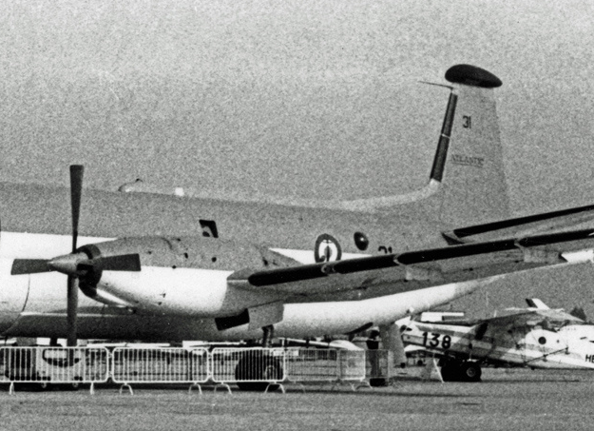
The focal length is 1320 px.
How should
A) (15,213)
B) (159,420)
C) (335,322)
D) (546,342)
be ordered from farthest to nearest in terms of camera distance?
(546,342), (335,322), (15,213), (159,420)

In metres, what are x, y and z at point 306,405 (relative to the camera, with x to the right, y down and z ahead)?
(0.15, 2.93, 20.25)

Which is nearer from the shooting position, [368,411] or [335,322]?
[368,411]

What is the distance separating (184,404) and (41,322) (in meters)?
8.36

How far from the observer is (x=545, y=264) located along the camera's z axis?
94.8ft

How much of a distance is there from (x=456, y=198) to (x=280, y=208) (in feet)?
22.5

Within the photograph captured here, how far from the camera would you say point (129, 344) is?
31301 millimetres

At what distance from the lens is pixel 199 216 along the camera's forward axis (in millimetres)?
30065

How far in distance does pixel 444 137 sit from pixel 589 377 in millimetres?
12797

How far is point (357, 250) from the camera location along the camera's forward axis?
3257 cm

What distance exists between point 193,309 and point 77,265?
2.91 metres

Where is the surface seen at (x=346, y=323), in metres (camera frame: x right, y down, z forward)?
(1.23, 2.70, 32.75)

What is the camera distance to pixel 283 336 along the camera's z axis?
31670 mm

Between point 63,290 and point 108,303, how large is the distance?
1138 mm

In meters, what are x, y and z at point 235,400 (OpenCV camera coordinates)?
(-1.06, 3.15, 22.42)

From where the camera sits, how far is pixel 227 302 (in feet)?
93.1

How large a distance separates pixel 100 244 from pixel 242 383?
13.9 ft

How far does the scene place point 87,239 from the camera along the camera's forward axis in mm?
27823

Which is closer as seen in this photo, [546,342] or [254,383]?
[254,383]

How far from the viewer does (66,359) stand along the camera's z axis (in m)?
25.9

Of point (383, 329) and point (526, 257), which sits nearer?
point (526, 257)

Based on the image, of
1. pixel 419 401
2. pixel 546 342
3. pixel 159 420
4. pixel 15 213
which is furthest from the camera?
pixel 546 342

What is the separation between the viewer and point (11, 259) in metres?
26.9
